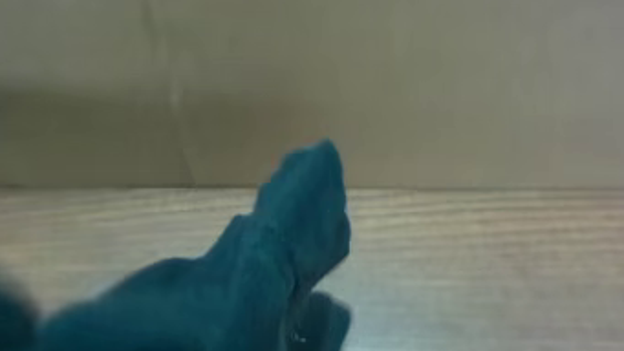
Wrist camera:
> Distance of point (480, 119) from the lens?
0.427 m
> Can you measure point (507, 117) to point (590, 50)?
0.075 m
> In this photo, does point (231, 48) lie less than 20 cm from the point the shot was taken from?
no
